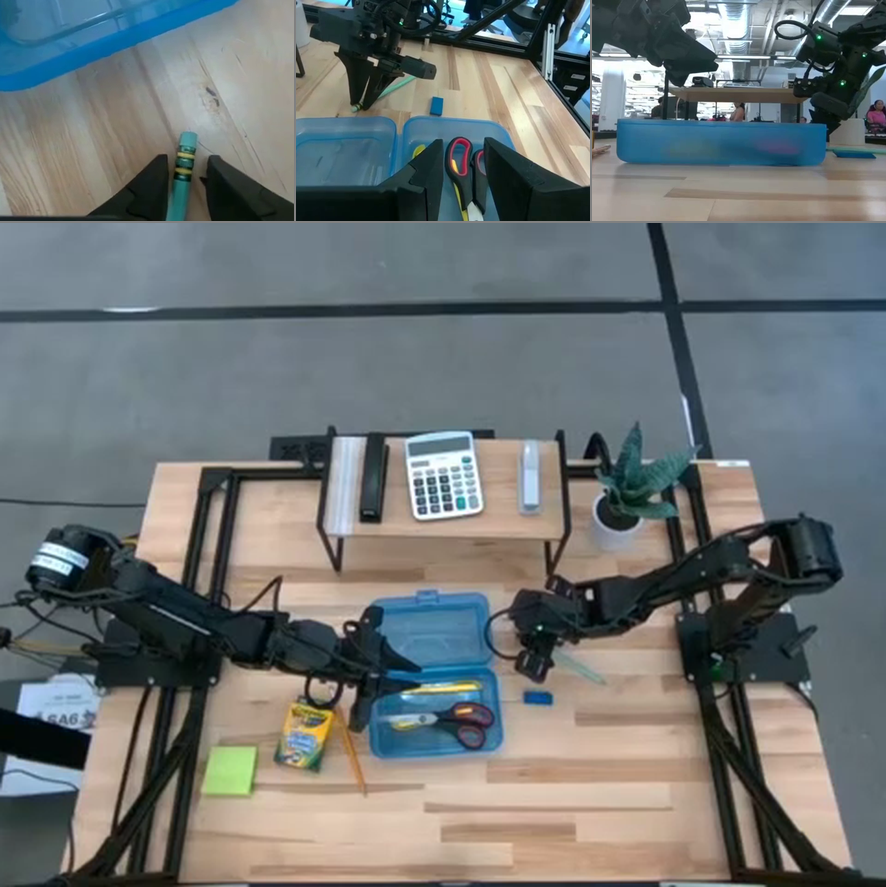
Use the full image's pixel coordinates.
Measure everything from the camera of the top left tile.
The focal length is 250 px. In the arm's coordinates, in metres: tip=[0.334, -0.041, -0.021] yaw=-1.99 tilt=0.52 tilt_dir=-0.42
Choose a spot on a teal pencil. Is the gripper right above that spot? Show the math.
Teal pencil: pixel (181, 192)
Where the gripper would land: (187, 165)
Gap right in the picture ~ -0.003 m
Gap up in the picture ~ -0.010 m
Picture right, in the arm's axes = (cos(yaw), sin(yaw)) = (cos(-1.99), sin(-1.99)) = (-0.407, -0.913)
Picture up, in the arm's axes = (-sin(yaw), cos(yaw)) = (0.913, -0.407)
Move = gap right * picture right + gap up * picture up = -0.003 * (-0.407, -0.913) + (-0.010) * (0.913, -0.407) = (-0.008, 0.007) m
Goal = tip + move = (0.334, -0.041) + (-0.008, 0.007) = (0.326, -0.034) m
Distance to move = sqrt((-0.008)**2 + 0.007**2) = 0.011 m
Lined up (within 0.02 m)? 0.011 < 0.02, so yes
